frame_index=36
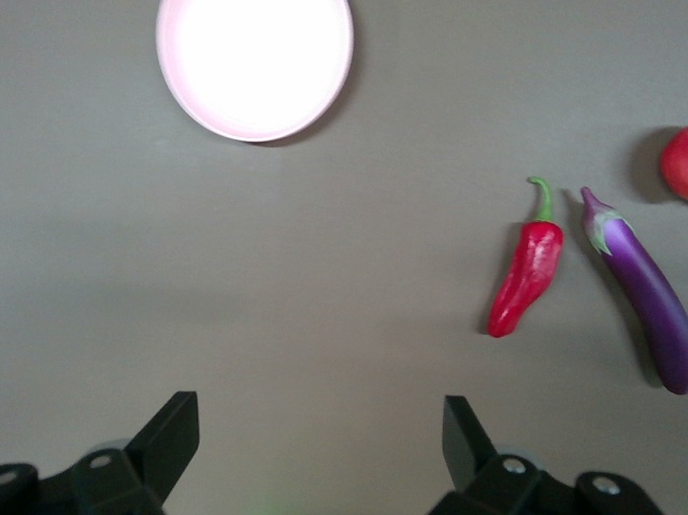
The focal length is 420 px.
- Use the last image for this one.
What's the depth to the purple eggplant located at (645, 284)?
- About 42cm.
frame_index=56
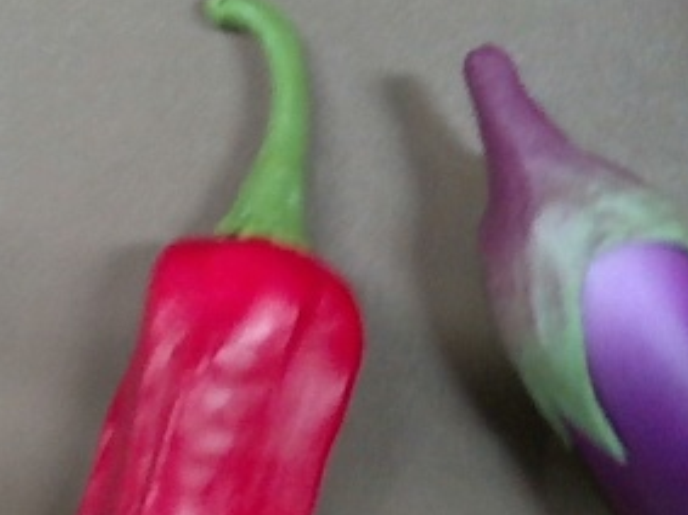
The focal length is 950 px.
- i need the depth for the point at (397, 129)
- 19cm.
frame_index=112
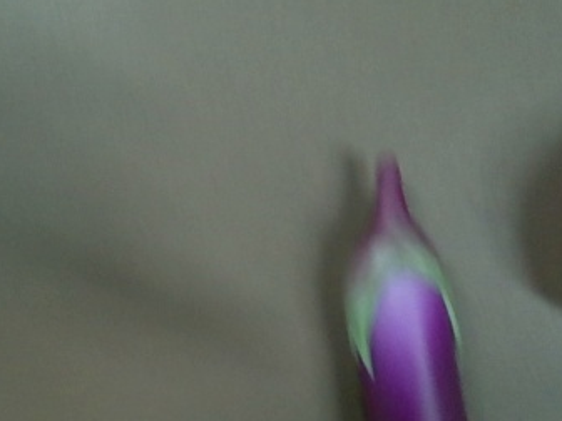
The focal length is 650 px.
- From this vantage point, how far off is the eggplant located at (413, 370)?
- Around 22cm.
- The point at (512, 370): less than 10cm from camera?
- No
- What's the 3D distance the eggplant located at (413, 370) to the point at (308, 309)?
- Somewhere around 5cm.
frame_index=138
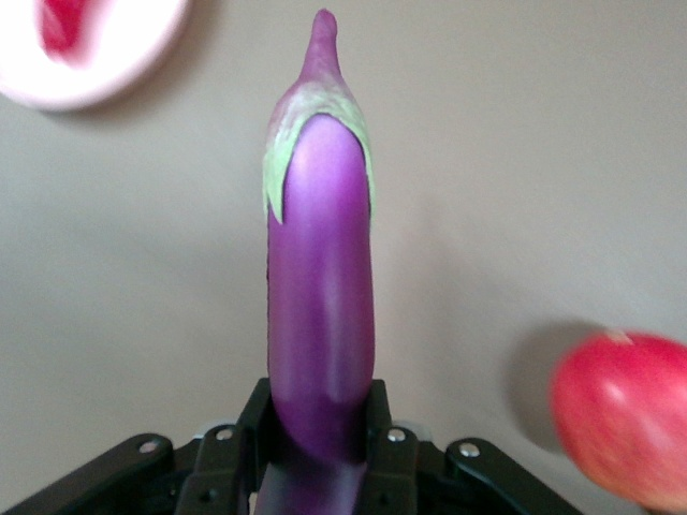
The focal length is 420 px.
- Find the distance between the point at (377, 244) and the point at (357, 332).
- It's about 15cm.
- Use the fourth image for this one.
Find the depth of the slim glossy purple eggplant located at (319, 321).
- Roughly 12cm.
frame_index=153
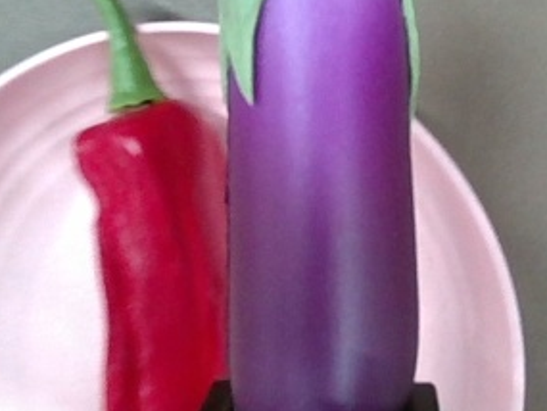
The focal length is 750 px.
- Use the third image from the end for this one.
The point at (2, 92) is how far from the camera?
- Its depth is about 25cm.
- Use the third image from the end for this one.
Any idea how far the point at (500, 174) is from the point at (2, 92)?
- Roughly 20cm in a straight line.
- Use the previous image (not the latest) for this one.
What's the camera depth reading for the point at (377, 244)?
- I'd say 27cm.
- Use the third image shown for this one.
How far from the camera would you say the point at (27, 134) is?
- Maybe 25cm.
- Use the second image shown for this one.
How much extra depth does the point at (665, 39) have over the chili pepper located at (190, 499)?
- Just about 5cm.
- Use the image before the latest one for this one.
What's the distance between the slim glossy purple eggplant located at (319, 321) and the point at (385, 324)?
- 15cm or so.
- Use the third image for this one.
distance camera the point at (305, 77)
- Depth: 25cm.
